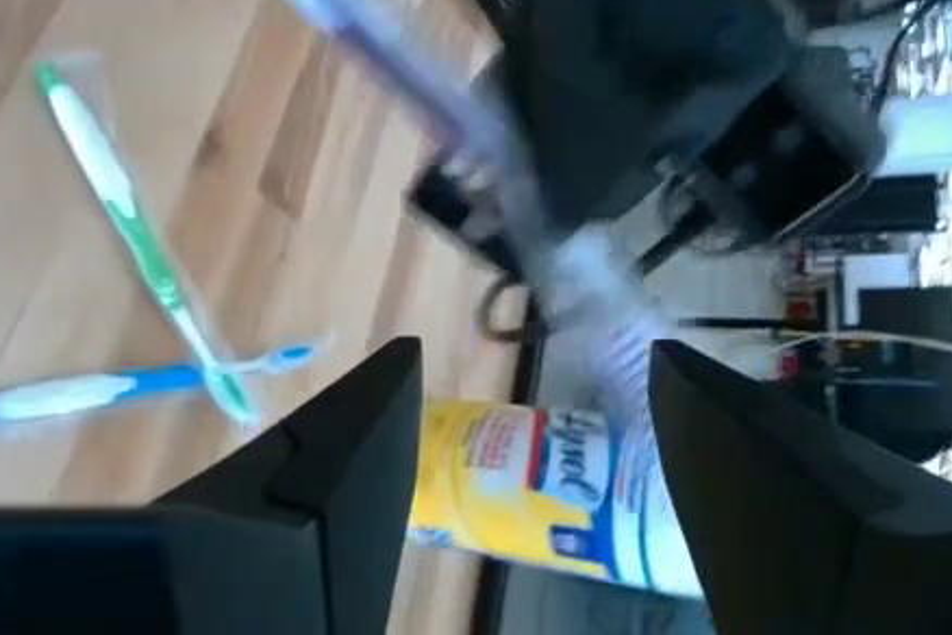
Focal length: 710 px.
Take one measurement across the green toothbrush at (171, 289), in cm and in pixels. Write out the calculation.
Real span ~ 20.1 cm
Endpoints: (41, 63), (248, 423)
Span in the image = sqrt((248 - 41)**2 + (423 - 63)**2) = 415 px
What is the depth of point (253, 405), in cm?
38.7
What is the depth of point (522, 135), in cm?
15.8
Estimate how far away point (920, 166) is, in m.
4.77
